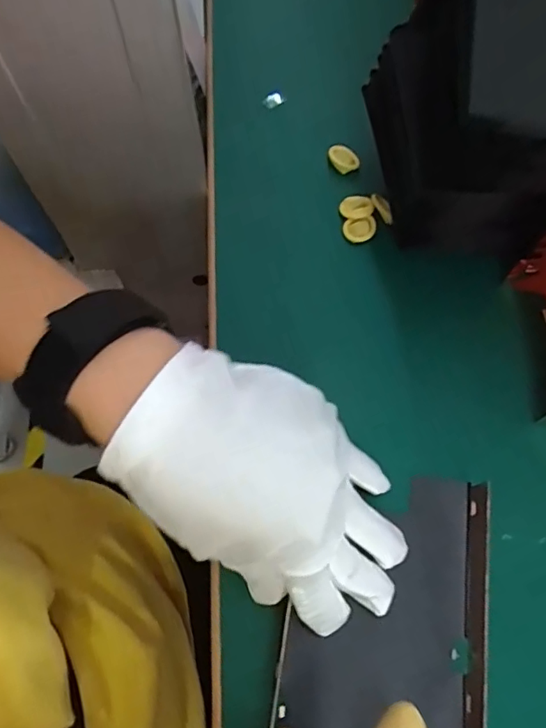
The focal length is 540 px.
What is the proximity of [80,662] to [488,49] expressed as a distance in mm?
345

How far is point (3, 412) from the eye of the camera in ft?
3.308

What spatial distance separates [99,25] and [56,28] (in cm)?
2.3

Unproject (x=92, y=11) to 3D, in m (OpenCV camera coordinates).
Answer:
(-0.087, -0.170, 0.261)

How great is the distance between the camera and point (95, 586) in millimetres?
318

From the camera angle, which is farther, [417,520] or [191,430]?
[417,520]

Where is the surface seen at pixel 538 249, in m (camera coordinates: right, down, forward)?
(0.139, -0.060, 0.283)

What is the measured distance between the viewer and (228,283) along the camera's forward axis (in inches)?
12.90

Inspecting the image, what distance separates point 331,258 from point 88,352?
6.93 inches

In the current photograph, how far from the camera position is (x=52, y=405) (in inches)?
7.68

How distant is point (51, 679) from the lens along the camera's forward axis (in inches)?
8.66

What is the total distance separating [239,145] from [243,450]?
26.5 centimetres

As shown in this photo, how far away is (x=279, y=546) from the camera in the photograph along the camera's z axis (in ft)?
0.603

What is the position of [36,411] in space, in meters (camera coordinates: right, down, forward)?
(-0.088, 0.018, 0.199)

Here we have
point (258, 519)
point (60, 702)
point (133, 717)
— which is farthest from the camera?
point (133, 717)

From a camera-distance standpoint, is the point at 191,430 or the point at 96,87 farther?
the point at 96,87

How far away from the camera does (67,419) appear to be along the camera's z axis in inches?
7.88

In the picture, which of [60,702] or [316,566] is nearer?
[316,566]

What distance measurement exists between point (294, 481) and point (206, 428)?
3.6 cm

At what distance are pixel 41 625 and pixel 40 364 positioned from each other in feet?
0.354

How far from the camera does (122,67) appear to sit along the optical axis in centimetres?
28.8

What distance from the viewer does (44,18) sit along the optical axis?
0.867 ft

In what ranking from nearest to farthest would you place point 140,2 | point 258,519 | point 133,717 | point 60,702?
point 258,519
point 60,702
point 140,2
point 133,717
